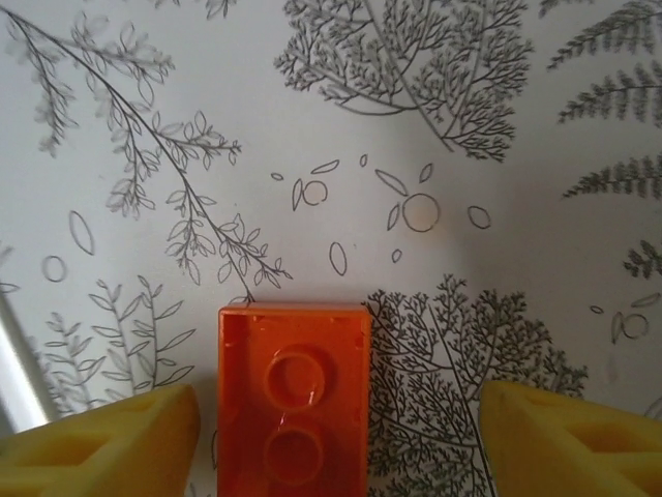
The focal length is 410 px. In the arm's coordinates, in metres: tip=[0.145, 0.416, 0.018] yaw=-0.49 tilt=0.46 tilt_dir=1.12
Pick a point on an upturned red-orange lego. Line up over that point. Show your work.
Upturned red-orange lego: pixel (295, 398)
Going straight down, the gripper lands at: (339, 402)
Error right in the image ≈ -0.009 m
Error up in the image ≈ 0.003 m
Image right, in the arm's axes = (cos(yaw), sin(yaw)) = (cos(-0.49), sin(-0.49)) = (0.882, -0.471)
Image up, in the arm's axes = (-sin(yaw), cos(yaw)) = (0.471, 0.882)
Move = error right × image right + error up × image up = -0.009 × (0.882, -0.471) + 0.003 × (0.471, 0.882) = (-0.007, 0.007) m
Goal = tip + move = (0.145, 0.416) + (-0.007, 0.007) = (0.138, 0.423) m
Distance to move = √((-0.007)² + 0.007²) = 0.010 m
Lined up before moving (within 0.02 m)? 0.010 < 0.02, so yes
